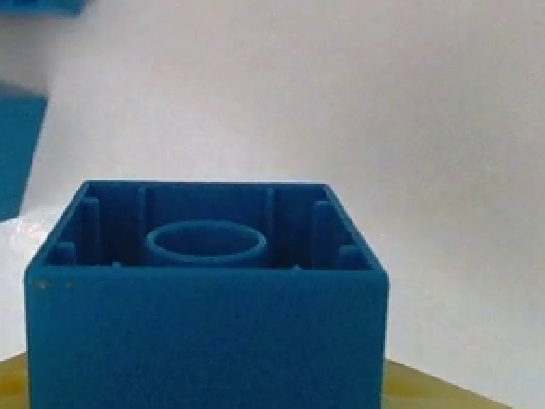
**Question:** Estimate the distance that separates the surface at (413, 25) and the surface at (134, 145). Give it in mm.
**Answer:** 68 millimetres.

**Question:** the camera and the surface at (311, 123) less than 100 millimetres apart?
**Answer:** No.

**Question:** Camera distance of the surface at (413, 25)? Give it in mm.
**Answer:** 154 millimetres.

**Question:** Quick sanity check: the surface at (534, 23) more than 200 millimetres out from the camera?
**Answer:** No.

